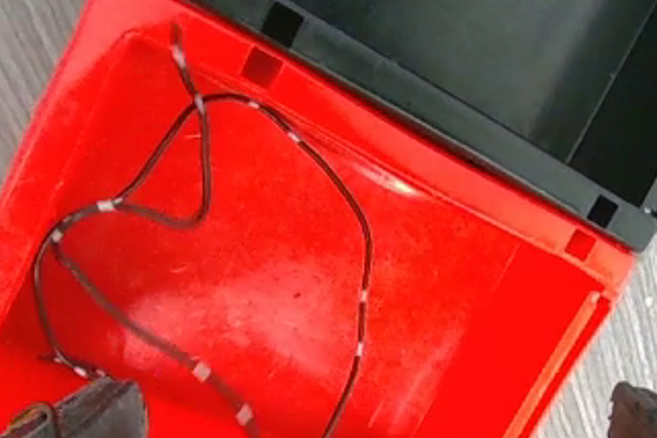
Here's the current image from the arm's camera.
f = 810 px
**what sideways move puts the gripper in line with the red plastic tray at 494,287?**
1.6 in right.

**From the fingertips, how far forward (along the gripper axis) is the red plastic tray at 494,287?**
4.1 in.

